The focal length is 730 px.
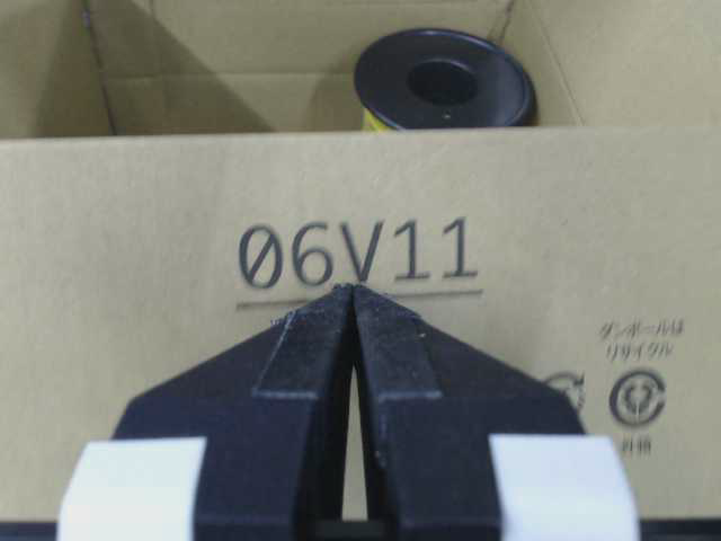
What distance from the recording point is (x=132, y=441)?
0.084 meters

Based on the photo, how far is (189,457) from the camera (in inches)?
3.20

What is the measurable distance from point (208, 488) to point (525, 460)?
3.4 centimetres

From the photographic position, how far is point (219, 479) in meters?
0.079

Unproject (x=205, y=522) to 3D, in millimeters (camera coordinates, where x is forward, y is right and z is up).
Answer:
(77, -16, -25)

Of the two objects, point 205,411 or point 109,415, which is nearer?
point 205,411

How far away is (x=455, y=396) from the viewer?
97mm

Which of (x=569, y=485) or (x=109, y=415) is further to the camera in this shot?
(x=109, y=415)

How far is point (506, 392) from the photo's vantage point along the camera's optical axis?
96mm

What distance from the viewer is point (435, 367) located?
109 mm

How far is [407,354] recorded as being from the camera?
112 millimetres

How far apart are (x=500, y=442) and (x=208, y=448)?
3.3cm

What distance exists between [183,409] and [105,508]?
0.017 m

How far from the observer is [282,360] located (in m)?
0.111

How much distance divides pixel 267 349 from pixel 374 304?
0.111 feet

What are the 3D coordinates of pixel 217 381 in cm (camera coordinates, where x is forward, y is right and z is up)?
(10.0, -1.9, -1.4)

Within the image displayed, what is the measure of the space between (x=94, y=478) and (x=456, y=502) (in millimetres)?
39

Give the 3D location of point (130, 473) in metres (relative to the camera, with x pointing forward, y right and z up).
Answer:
(0.079, -0.024, -0.021)

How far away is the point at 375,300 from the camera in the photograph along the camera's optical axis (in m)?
0.145
